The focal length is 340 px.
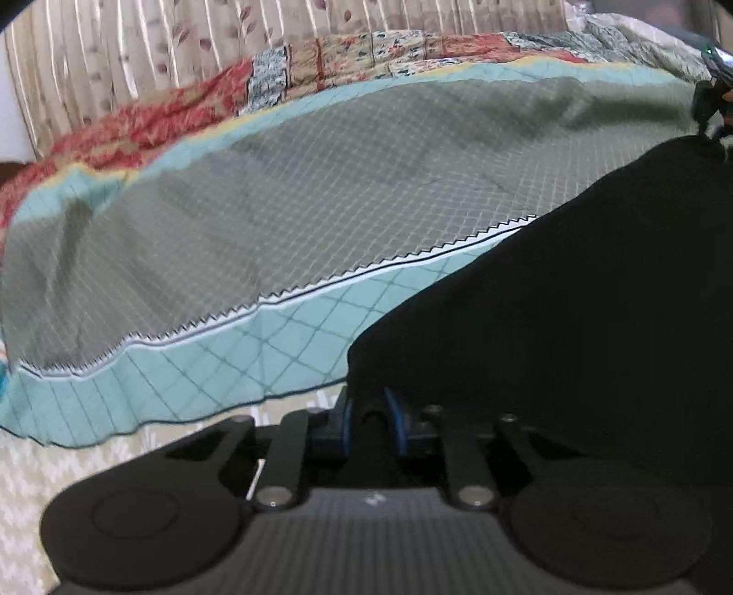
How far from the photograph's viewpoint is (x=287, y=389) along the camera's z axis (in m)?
0.175

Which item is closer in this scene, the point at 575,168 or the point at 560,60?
the point at 575,168

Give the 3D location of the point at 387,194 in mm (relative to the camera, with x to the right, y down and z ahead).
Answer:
(12, -110, 298)

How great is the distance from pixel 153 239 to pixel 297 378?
0.820ft

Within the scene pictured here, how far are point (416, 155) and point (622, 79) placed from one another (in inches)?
15.84

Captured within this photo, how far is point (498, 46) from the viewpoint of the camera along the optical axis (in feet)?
2.004

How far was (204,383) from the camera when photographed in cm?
19.1

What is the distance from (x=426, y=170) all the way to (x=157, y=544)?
1.119 feet

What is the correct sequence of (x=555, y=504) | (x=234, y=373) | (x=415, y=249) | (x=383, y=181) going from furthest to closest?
(x=383, y=181)
(x=415, y=249)
(x=234, y=373)
(x=555, y=504)

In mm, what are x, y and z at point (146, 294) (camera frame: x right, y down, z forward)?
(-215, -19, 270)

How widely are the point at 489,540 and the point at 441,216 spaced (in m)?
0.252

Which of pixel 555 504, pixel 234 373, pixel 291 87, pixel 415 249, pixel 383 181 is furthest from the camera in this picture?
pixel 291 87

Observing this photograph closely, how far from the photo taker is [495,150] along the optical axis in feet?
1.067

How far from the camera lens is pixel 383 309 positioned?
0.204 meters

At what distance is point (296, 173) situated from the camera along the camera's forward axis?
0.318m

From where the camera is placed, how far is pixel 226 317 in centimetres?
23.2

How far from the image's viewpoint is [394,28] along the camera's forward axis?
782mm

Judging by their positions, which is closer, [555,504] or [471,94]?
[555,504]

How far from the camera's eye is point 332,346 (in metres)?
0.191

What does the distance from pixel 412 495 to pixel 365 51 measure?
0.808 m

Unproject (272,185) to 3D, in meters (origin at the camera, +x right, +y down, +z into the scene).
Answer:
(-0.102, -0.129, 0.314)

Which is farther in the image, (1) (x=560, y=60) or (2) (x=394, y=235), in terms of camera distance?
(1) (x=560, y=60)

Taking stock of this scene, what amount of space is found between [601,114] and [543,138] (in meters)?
0.123
